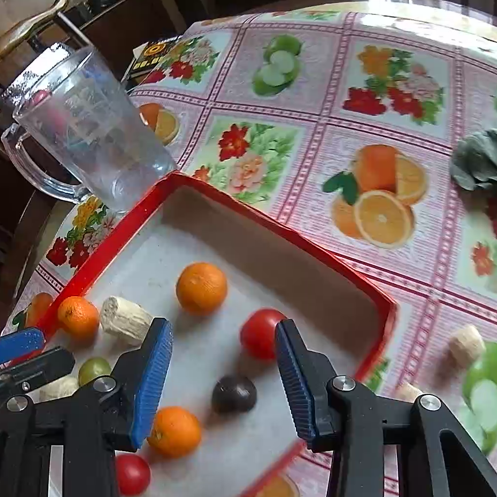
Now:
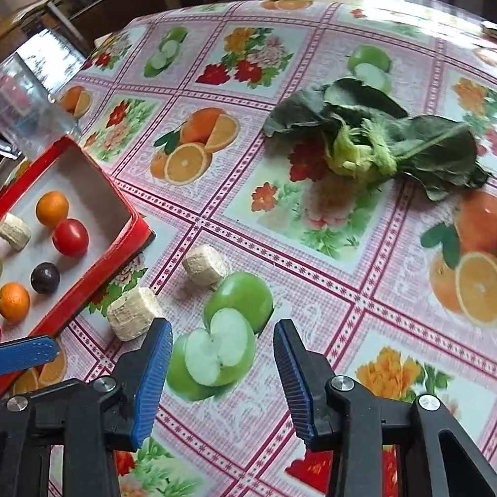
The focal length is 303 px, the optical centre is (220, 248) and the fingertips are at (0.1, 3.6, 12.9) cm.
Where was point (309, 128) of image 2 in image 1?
out of view
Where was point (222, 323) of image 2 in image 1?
[480, 396]
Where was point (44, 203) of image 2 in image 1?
[195, 284]
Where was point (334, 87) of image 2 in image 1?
out of view
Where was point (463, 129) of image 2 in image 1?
out of view
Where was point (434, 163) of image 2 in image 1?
out of view
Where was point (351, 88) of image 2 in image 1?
out of view
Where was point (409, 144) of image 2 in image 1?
out of view
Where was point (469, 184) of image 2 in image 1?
out of view
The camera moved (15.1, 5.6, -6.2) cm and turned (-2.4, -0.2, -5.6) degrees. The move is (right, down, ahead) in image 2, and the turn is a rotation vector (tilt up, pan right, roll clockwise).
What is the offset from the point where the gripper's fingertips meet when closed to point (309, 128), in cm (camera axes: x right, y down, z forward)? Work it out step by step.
In image 1: out of view, so can't triangulate
Estimated depth: about 20.7 cm
Right of the camera: about 6.6 cm
Down from the camera: about -8.9 cm
From the fingertips = (right, down, depth) - fingertips = (6.6, -8.9, 20.7) - (0.1, 3.6, 12.9) = (6.5, -12.5, 7.8) cm
Would closing now pinch that exact spot? no
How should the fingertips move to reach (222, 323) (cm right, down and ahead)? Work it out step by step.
In image 1: (480, 396)
Lens distortion: too large to triangulate
Estimated depth: about 18.3 cm
Right of the camera = (x - centre x) * depth / focal length = (222 - 220) * 18.3 / 303 = 0.1 cm
Down from the camera = (y - centre y) * depth / focal length = (323 - 248) * 18.3 / 303 = 4.5 cm
From the fingertips = (right, down, depth) - fingertips = (0.1, 4.5, 18.3) - (0.1, 3.6, 12.9) = (0.0, 0.9, 5.4) cm
Would closing now pinch that exact spot? no
